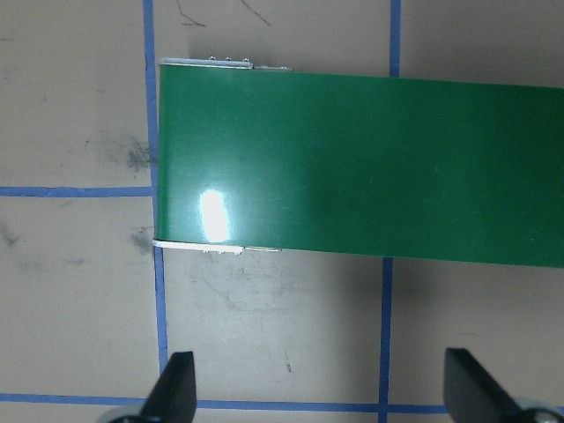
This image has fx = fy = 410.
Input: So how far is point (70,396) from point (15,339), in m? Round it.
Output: 0.09 metres
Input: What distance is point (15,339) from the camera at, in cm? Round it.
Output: 45 centimetres
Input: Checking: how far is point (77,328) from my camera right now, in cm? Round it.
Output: 45 centimetres
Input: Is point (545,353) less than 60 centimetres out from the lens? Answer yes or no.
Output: yes
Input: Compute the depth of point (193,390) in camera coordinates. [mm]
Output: 144 millimetres
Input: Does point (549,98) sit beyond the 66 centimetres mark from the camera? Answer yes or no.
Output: no
